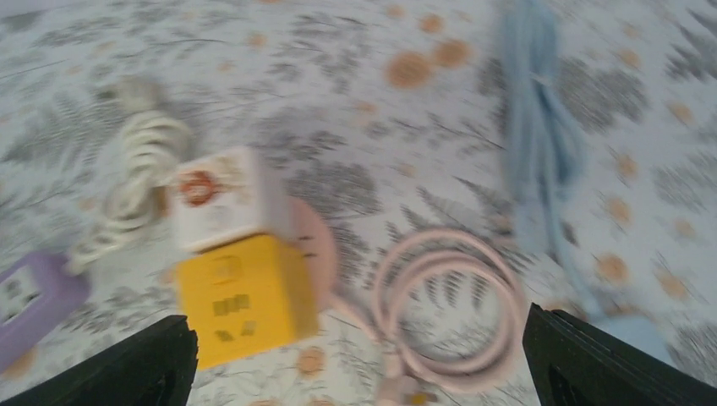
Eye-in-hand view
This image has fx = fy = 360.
If someone accidentally deleted half the image and the yellow socket cube at (240, 299) vanished, which half went, right or left? -> left
When the white cube at (220, 199) is dragged toward the photo's centre, which side of it trails, right or left? -> left
As the wrist camera sees it, which direction, right or left, brings the gripper toward contact with the yellow socket cube at (240, 299)? -> left
Gripper's leading side when heading for the white cube at (220, 199), camera view: right or left? -> left
With a dark bar growing down from the image's top, would the white cube at (220, 199) stay uncovered longer than the yellow socket cube at (240, 299)? -> no
Once the picture is rotated 180 degrees, which would have the larger top-origin y pixel value, the yellow socket cube at (240, 299) or the white cube at (220, 199)? -> the white cube
